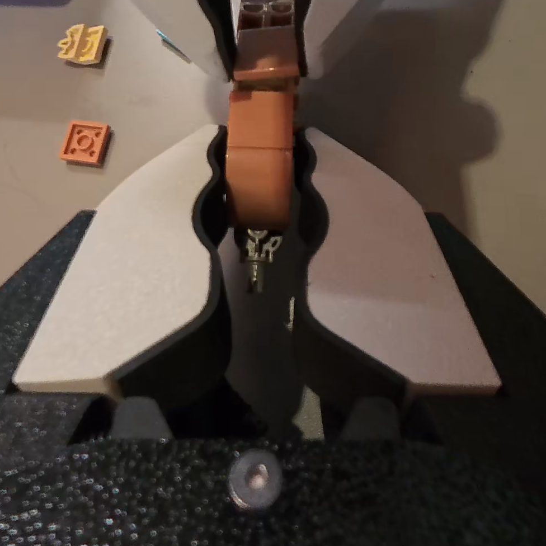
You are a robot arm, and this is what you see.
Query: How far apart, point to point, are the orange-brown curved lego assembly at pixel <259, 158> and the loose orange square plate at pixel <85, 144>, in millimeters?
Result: roughly 94 mm
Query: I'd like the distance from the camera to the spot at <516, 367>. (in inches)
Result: roughly 2.8 in
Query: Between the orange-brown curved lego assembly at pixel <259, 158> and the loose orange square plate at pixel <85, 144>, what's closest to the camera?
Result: the orange-brown curved lego assembly
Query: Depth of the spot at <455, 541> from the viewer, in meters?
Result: roughly 0.052 m
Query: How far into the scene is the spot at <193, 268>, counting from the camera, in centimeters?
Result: roughly 8.1 cm
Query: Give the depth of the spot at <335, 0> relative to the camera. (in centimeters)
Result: roughly 7.9 cm
